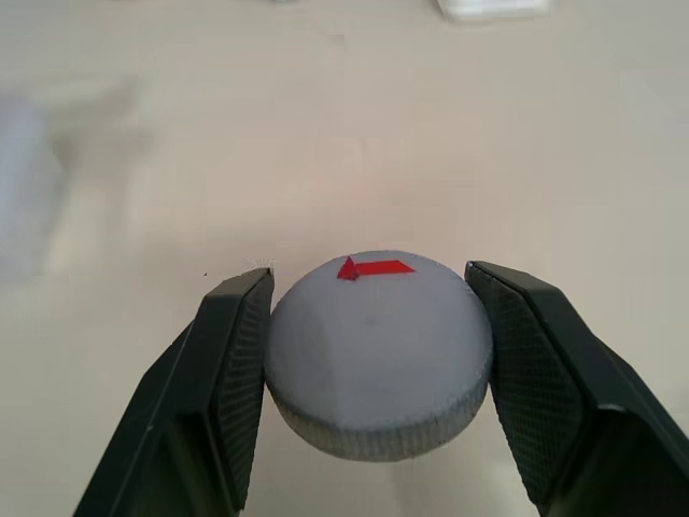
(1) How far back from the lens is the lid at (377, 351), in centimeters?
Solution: I'd say 7.7 centimeters.
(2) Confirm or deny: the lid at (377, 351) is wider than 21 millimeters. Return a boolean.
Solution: True
